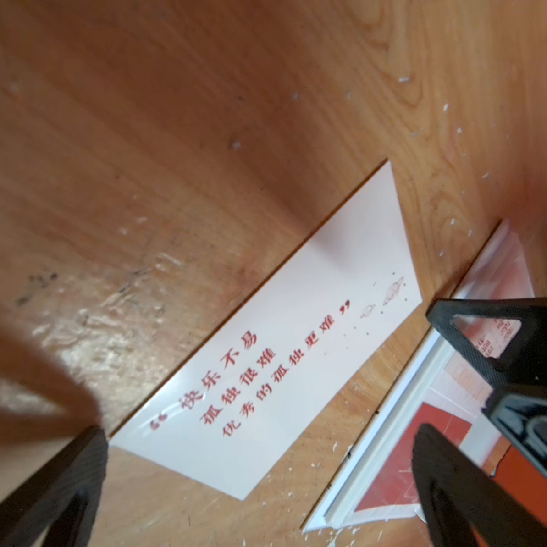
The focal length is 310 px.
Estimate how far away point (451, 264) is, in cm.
18.8
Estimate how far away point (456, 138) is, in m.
0.143
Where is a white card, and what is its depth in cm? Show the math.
Location: (246, 394)
Edges: (175, 470), (406, 236)
Span in pixels = sqrt((406 - 175)^2 + (470 - 236)^2) = 329 px
Actual span ≈ 14.1 cm
Depth = focal length * actual span / span in pixels = 310 * 14.1 / 329 = 13.3 cm
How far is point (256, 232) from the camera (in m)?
0.102
